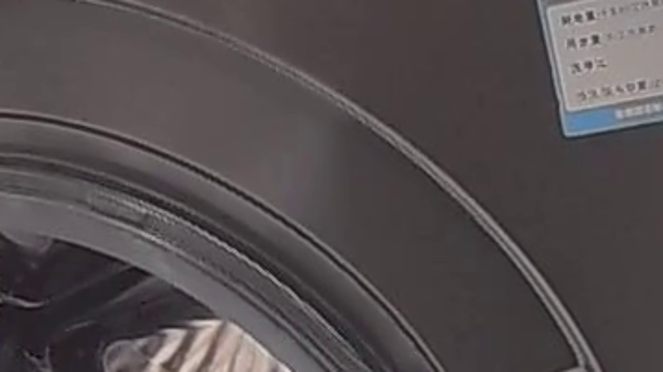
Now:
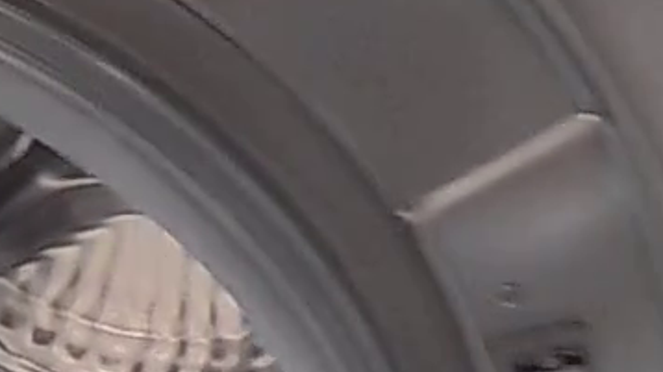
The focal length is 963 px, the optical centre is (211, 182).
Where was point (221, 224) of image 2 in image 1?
out of view
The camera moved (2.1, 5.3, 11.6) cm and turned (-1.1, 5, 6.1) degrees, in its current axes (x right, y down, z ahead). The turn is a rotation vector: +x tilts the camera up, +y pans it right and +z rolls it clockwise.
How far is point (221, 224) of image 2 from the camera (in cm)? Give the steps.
In image 1: out of view, so can't triangulate
Estimated depth ≈ 19.9 cm
